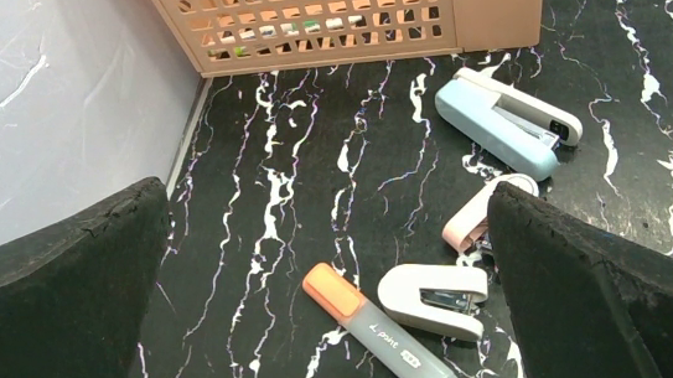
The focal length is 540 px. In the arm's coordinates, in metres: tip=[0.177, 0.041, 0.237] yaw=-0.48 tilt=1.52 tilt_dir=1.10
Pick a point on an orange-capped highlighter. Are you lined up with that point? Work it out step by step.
Orange-capped highlighter: pixel (412, 362)
Going straight down, the gripper lands at: (413, 365)
Error right in the image ≈ 0.000 m
Error up in the image ≈ 0.001 m
Image right, in the arm's axes = (cos(yaw), sin(yaw)) = (cos(-0.48), sin(-0.48)) = (0.887, -0.462)
Image up, in the arm's axes = (-sin(yaw), cos(yaw)) = (0.462, 0.887)
Move = error right × image right + error up × image up = 0.000 × (0.887, -0.462) + 0.001 × (0.462, 0.887) = (0.000, 0.001) m
Target = tip + move = (0.177, 0.041) + (0.000, 0.001) = (0.177, 0.042) m
Distance to move = √(0.000² + 0.001²) = 0.001 m
Lined up (within 0.02 m)? 0.001 < 0.02, so yes
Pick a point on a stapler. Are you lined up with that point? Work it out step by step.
Stapler: pixel (430, 294)
Going straight down, the gripper lands at: (413, 365)
Error right in the image ≈ 0.016 m
Error up in the image ≈ 0.039 m
Image right, in the arm's axes = (cos(yaw), sin(yaw)) = (cos(-0.48), sin(-0.48)) = (0.887, -0.462)
Image up, in the arm's axes = (-sin(yaw), cos(yaw)) = (0.462, 0.887)
Move = error right × image right + error up × image up = 0.016 × (0.887, -0.462) + 0.039 × (0.462, 0.887) = (0.032, 0.027) m
Target = tip + move = (0.177, 0.041) + (0.032, 0.027) = (0.209, 0.068) m
Distance to move = √(0.032² + 0.027²) = 0.042 m
Lined up (within 0.02 m)? 0.042 ≥ 0.02, so no
